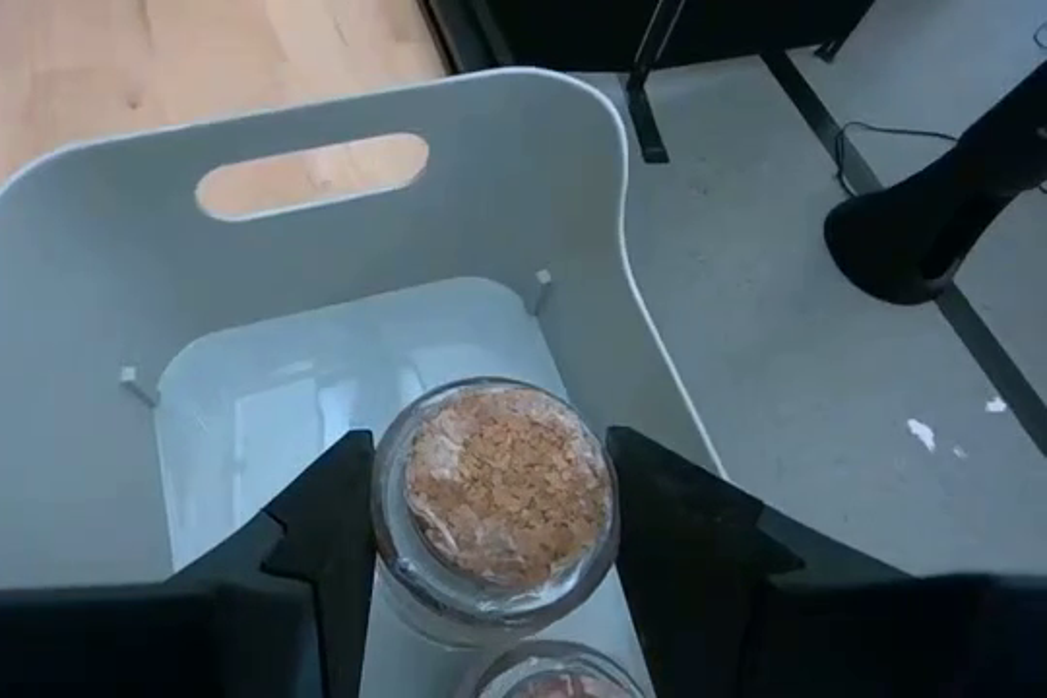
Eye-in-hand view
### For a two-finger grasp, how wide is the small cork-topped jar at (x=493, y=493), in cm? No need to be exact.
3

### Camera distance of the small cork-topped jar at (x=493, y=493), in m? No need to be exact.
0.09

